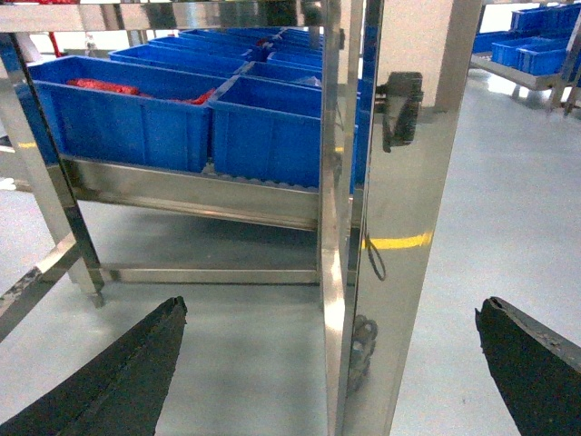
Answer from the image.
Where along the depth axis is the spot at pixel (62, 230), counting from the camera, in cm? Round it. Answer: around 79 cm
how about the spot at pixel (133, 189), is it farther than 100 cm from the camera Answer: no
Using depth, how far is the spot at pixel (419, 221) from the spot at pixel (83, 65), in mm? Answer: around 1203 mm
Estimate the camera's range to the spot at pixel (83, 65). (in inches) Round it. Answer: around 42 in
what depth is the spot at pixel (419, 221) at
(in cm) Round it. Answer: around 18 cm
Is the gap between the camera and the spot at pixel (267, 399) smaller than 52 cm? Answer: no
